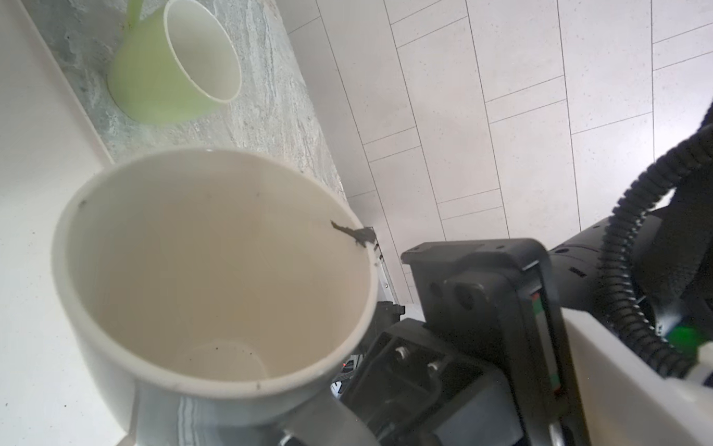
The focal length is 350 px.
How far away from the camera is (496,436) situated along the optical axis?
9.5 centimetres

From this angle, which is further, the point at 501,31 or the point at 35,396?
the point at 501,31

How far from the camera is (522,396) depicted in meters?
0.097

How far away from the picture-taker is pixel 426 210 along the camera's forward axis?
0.792 meters

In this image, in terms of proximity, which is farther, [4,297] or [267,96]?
[267,96]

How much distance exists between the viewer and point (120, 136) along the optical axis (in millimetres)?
347

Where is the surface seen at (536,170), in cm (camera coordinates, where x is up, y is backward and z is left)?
(9.2, -69.2, -35.3)

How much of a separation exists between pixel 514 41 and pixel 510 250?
64.1cm

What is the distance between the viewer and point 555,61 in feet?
2.026

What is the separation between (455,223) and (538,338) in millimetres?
706

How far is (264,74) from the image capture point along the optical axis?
574 mm

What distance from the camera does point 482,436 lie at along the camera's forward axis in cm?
9.4

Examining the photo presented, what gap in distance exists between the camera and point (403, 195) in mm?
794

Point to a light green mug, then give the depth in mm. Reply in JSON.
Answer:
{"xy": [169, 67], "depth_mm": 297}

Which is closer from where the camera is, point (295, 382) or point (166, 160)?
point (295, 382)

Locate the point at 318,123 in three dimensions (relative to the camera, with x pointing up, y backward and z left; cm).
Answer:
(17.7, -70.1, 7.6)

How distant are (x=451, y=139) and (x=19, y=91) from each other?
0.632 m

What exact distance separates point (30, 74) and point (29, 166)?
71mm
